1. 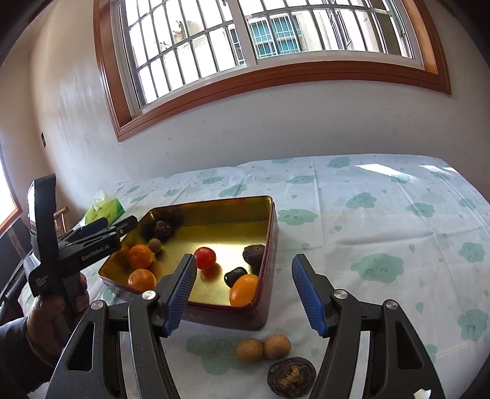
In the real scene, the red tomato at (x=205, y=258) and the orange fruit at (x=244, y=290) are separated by 3.3 in, point to point.
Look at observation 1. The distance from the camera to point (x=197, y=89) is 22.3 in.
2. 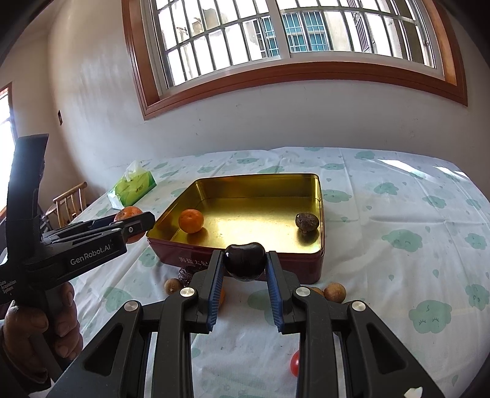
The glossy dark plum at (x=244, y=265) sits 4.3 in from the camera.
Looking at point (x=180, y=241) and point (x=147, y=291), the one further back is point (x=180, y=241).
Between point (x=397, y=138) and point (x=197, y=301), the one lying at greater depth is point (x=397, y=138).
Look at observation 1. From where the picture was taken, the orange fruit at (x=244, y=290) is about 6.5 in away.
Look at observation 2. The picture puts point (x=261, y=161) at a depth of 20.1 in.
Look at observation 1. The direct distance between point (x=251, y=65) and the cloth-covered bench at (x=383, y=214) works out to 25.8 in.
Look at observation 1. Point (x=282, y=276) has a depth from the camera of 8.1 in.
